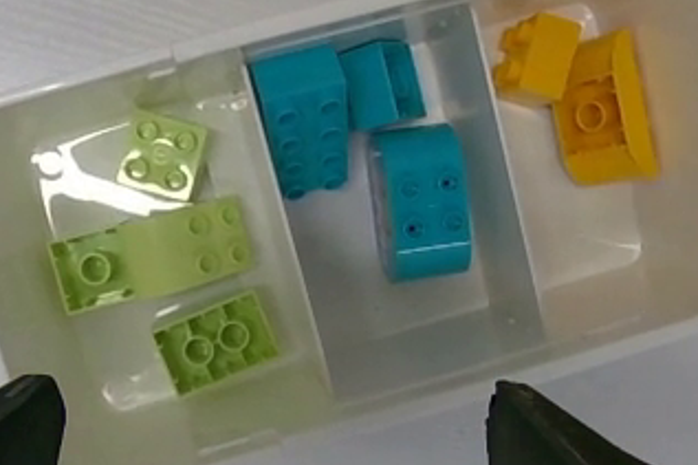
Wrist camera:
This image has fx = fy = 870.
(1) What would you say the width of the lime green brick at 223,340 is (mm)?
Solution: 31 millimeters
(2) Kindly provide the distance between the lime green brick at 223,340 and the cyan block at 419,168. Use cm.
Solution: 11 centimeters
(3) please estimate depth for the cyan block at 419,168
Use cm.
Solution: 34 centimeters
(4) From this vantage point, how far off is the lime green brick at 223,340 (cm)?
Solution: 37 centimeters
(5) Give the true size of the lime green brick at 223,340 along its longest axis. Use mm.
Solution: 47 millimeters
